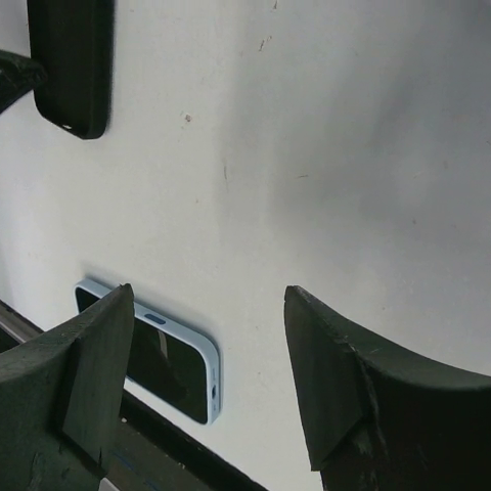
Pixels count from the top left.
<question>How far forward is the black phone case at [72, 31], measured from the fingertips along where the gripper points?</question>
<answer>17.9 centimeters.</answer>
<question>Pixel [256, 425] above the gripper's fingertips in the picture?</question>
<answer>No.</answer>
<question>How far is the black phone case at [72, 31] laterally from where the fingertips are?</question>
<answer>Left 8.6 centimeters.</answer>
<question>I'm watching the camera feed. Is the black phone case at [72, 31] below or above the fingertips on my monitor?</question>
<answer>Above.</answer>
